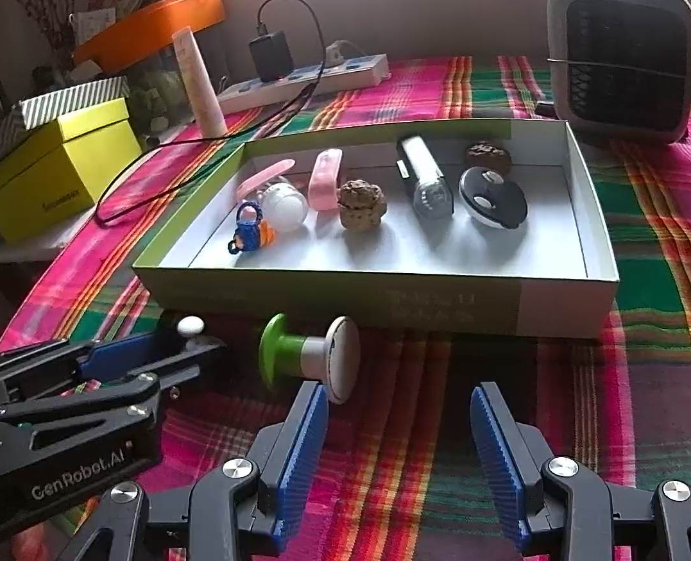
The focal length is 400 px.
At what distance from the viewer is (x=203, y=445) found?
157mm

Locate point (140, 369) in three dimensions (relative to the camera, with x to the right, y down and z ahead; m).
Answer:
(-0.082, 0.034, 0.138)

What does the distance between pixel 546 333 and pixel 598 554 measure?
11.2cm

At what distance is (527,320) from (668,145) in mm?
241

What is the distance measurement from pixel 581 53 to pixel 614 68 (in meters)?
0.027

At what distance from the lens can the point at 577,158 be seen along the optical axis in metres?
0.184

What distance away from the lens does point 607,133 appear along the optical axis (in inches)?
9.47

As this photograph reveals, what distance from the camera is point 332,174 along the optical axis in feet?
0.799

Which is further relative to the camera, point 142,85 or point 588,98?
point 142,85

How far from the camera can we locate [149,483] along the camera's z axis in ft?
0.486

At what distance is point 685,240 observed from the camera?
6.25 inches

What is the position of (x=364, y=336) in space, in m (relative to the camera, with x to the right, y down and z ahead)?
(0.008, 0.025, 0.175)

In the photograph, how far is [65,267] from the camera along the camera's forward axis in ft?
1.093

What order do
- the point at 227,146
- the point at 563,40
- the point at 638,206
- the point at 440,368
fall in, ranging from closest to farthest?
the point at 440,368 < the point at 638,206 < the point at 563,40 < the point at 227,146

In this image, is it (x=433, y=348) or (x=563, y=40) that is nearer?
(x=433, y=348)

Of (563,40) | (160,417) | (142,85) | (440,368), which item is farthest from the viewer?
(142,85)

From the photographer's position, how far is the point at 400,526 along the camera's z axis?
0.114 m

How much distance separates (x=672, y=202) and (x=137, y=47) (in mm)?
699

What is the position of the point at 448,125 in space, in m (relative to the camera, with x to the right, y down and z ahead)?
(0.066, -0.102, 0.239)

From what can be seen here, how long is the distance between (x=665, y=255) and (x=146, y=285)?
289mm

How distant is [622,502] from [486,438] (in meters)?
0.041

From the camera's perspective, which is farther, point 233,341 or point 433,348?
point 233,341

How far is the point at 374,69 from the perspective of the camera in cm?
42.8
